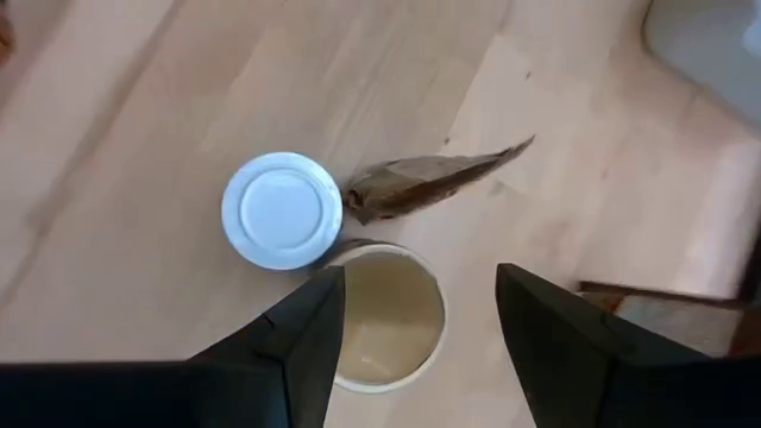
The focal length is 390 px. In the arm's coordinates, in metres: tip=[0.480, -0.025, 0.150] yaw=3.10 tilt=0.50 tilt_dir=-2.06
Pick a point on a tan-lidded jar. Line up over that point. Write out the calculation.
Tan-lidded jar: pixel (383, 312)
Spot straight below the gripper: (385, 271)
Gap right in the image ≈ 0.001 m
Gap up in the image ≈ -0.017 m
Image right, in the arm's axes = (cos(yaw), sin(yaw)) = (cos(3.10), sin(3.10)) = (-0.999, 0.042)
Image up, in the arm's axes = (-sin(yaw), cos(yaw)) = (-0.042, -0.999)
Move = gap right × image right + gap up × image up = 0.001 × (-0.999, 0.042) + (-0.017) × (-0.042, -0.999) = (0.000, 0.017) m
Goal = tip + move = (0.480, -0.025) + (0.000, 0.017) = (0.480, -0.008) m
Distance to move = √(0.000² + 0.017²) = 0.017 m
Lined up before moving (within 0.02 m)? 0.017 < 0.02, so yes
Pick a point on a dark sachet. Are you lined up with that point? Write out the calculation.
Dark sachet: pixel (434, 178)
Spot straight below the gripper: (385, 271)
Gap right in the image ≈ 0.022 m
Gap up in the image ≈ 0.038 m
Image right, in the arm's axes = (cos(yaw), sin(yaw)) = (cos(3.10), sin(3.10)) = (-0.999, 0.042)
Image up, in the arm's axes = (-sin(yaw), cos(yaw)) = (-0.042, -0.999)
Move = gap right × image right + gap up × image up = 0.022 × (-0.999, 0.042) + 0.038 × (-0.042, -0.999) = (-0.024, -0.037) m
Goal = tip + move = (0.480, -0.025) + (-0.024, -0.037) = (0.456, -0.062) m
Distance to move = √((-0.024)² + (-0.037)²) = 0.044 m
Lined up (within 0.02 m)? 0.044 ≥ 0.02, so no
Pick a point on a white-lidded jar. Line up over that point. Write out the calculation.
White-lidded jar: pixel (282, 211)
Spot straight below the gripper: (385, 271)
Gap right in the image ≈ -0.039 m
Gap up in the image ≈ 0.022 m
Image right, in the arm's axes = (cos(yaw), sin(yaw)) = (cos(3.10), sin(3.10)) = (-0.999, 0.042)
Image up, in the arm's axes = (-sin(yaw), cos(yaw)) = (-0.042, -0.999)
Move = gap right × image right + gap up × image up = -0.039 × (-0.999, 0.042) + 0.022 × (-0.042, -0.999) = (0.038, -0.024) m
Goal = tip + move = (0.480, -0.025) + (0.038, -0.024) = (0.518, -0.049) m
Distance to move = √(0.038² + (-0.024)²) = 0.045 m
Lined up before moving (within 0.02 m)? 0.045 ≥ 0.02, so no
